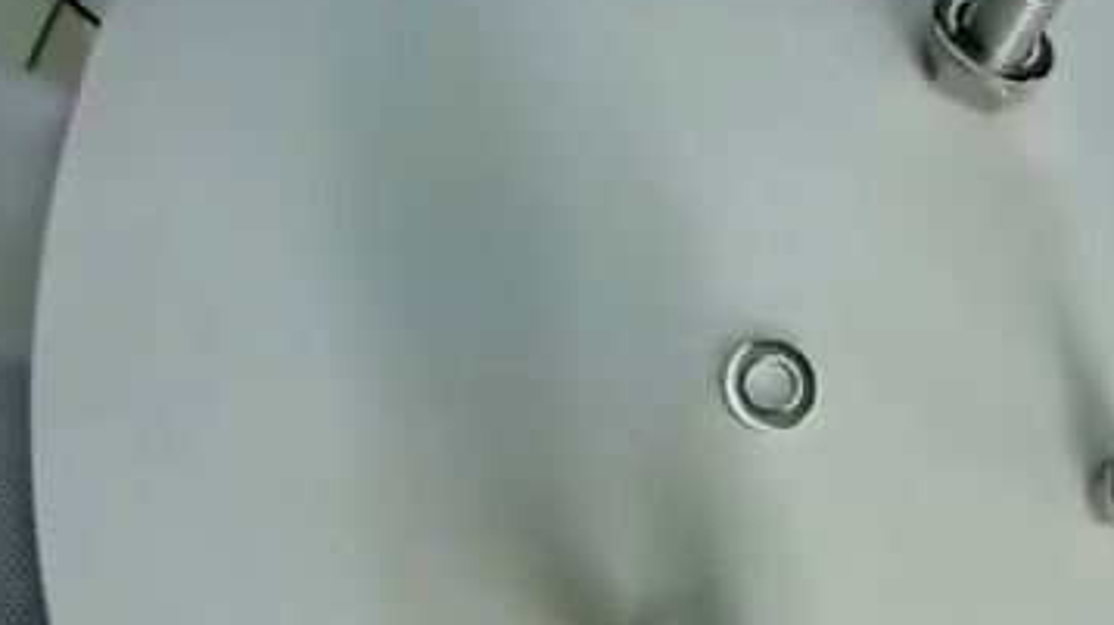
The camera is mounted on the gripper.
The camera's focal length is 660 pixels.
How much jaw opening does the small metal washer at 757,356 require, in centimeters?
1.9 cm

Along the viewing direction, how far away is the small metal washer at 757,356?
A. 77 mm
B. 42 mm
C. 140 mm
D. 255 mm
C.

